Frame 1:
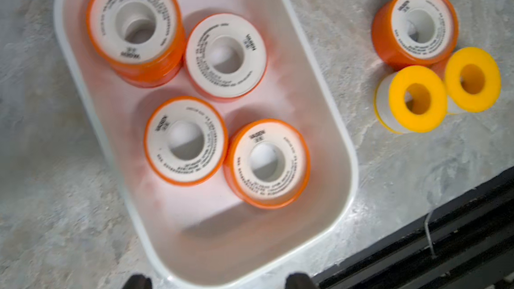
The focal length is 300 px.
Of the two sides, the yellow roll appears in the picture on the right.
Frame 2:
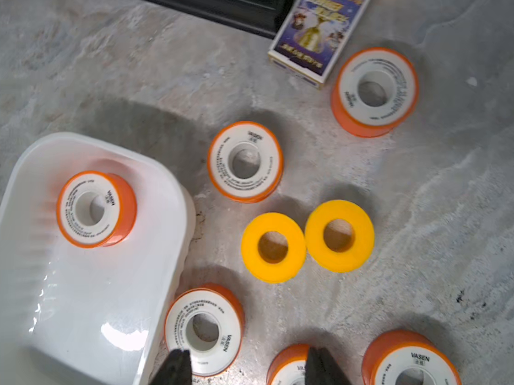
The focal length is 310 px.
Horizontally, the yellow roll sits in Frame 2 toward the right.
